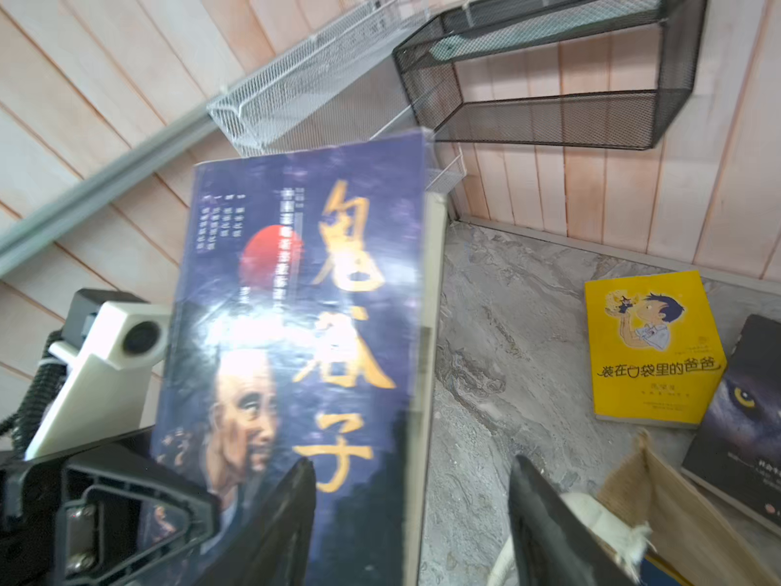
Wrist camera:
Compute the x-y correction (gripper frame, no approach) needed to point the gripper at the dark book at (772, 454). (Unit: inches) right by 13.8 inches, then down by 7.6 inches
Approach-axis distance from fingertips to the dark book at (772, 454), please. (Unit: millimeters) approximately 161 millimeters
